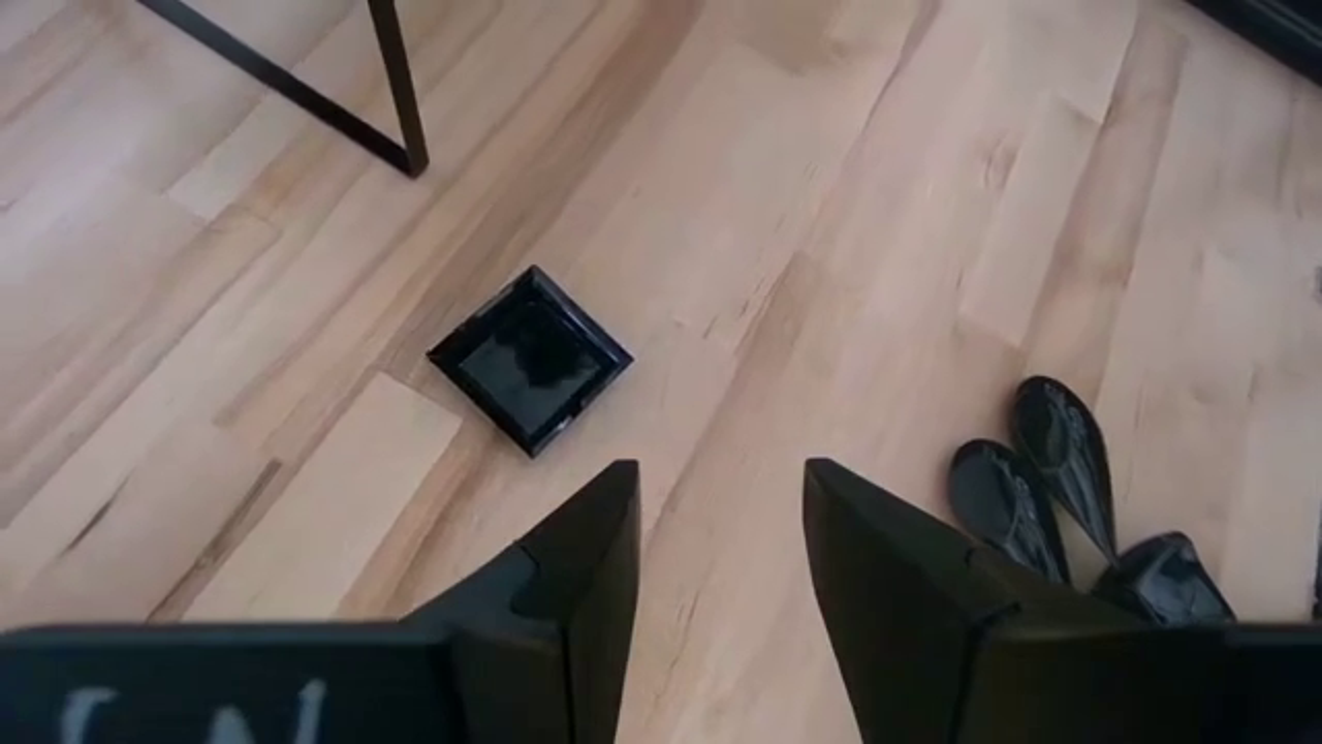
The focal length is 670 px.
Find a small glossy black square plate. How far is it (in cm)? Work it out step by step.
Position in the image: (529, 358)
Opposite edges: (482, 310), (583, 410)
Size in the image = sqrt((583 - 482)^2 + (410 - 310)^2) = 142 px
Physical size ≈ 6.1 cm
Distance = focal length * physical size / size in the image = 670 * 6.1 / 142 = 28.8 cm
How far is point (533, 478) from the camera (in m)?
0.283
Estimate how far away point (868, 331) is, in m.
0.343
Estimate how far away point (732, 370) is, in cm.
32.0
